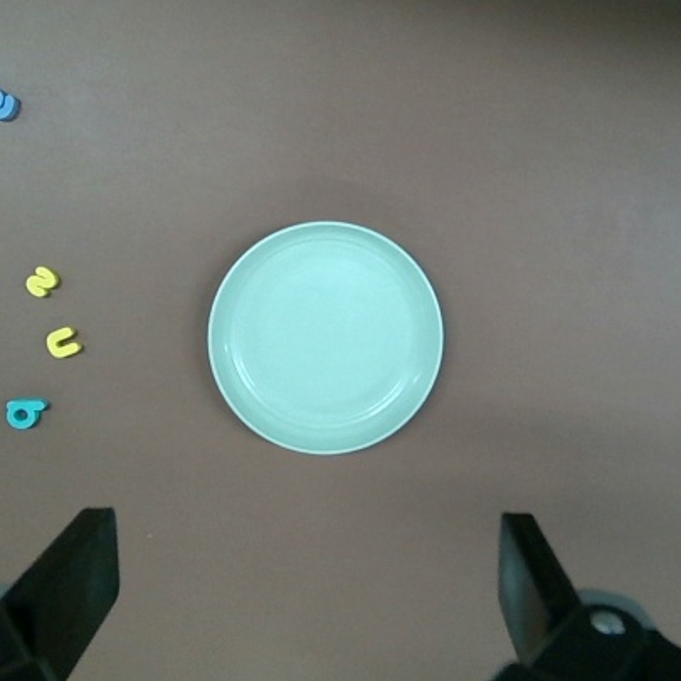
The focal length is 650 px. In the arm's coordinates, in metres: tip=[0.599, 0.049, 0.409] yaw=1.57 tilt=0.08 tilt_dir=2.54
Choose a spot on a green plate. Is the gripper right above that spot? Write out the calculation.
Green plate: pixel (325, 333)
Spot straight below the gripper: (319, 336)
Error right in the image ≈ 0.005 m
Error up in the image ≈ 0.002 m
Image right, in the arm's axes = (cos(yaw), sin(yaw)) = (cos(1.57), sin(1.57)) = (0.001, 1.000)
Image up, in the arm's axes = (-sin(yaw), cos(yaw)) = (-1.000, 0.001)
Move = error right × image right + error up × image up = 0.005 × (0.001, 1.000) + 0.002 × (-1.000, 0.001) = (-0.002, 0.005) m
Target = tip + move = (0.599, 0.049) + (-0.002, 0.005) = (0.597, 0.054) m
Length of the move = √((-0.002)² + 0.005²) = 0.005 m
Lined up (within 0.02 m)? 0.005 < 0.02, so yes
